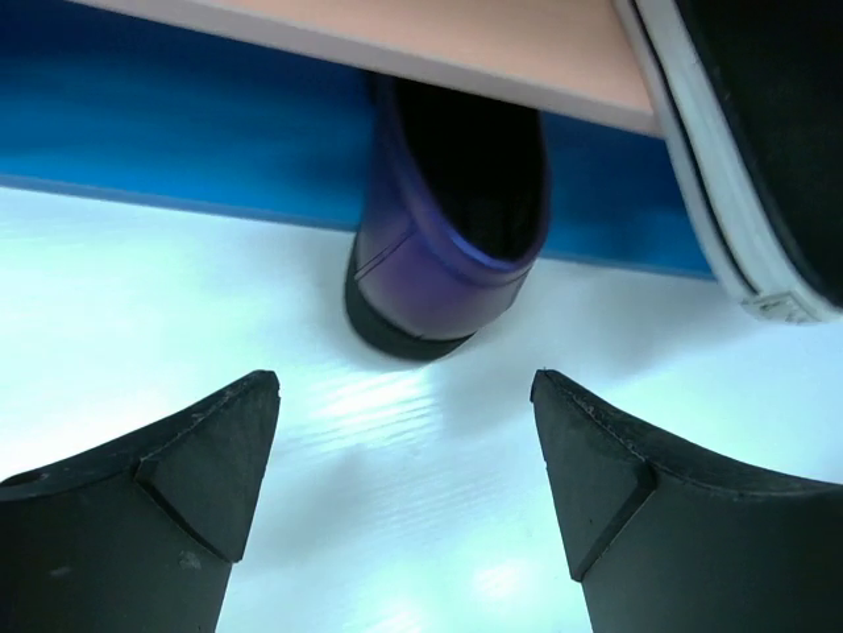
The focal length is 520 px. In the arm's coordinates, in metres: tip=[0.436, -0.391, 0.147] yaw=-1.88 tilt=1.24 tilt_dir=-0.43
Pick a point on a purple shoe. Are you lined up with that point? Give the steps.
Purple shoe: pixel (452, 234)
Going straight down, the gripper lands at: (333, 432)
Gap right in the picture ~ 0.021 m
Gap up in the picture ~ 0.056 m
Picture right, in the arm's axes = (cos(yaw), sin(yaw)) = (cos(-1.88), sin(-1.88)) = (-0.304, -0.953)
Picture up, in the arm's axes = (-sin(yaw), cos(yaw)) = (0.953, -0.304)
Move = gap right * picture right + gap up * picture up = 0.021 * (-0.304, -0.953) + 0.056 * (0.953, -0.304) = (0.047, -0.037) m
Target = tip + move = (0.436, -0.391) + (0.047, -0.037) = (0.483, -0.428) m
Length of the move = sqrt(0.047**2 + (-0.037)**2) = 0.060 m
Lined up (within 0.02 m)? 0.060 >= 0.02, so no
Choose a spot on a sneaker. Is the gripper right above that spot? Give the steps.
Sneaker: pixel (742, 73)
Going straight down, the gripper lands at: (333, 432)
Gap right in the picture ~ 0.095 m
Gap up in the picture ~ 0.093 m
Picture right, in the arm's axes = (cos(yaw), sin(yaw)) = (cos(-1.88), sin(-1.88)) = (-0.304, -0.953)
Picture up, in the arm's axes = (-sin(yaw), cos(yaw)) = (0.953, -0.304)
Move = gap right * picture right + gap up * picture up = 0.095 * (-0.304, -0.953) + 0.093 * (0.953, -0.304) = (0.060, -0.119) m
Target = tip + move = (0.436, -0.391) + (0.060, -0.119) = (0.496, -0.510) m
Length of the move = sqrt(0.060**2 + (-0.119)**2) = 0.133 m
Lined up (within 0.02 m)? 0.133 >= 0.02, so no
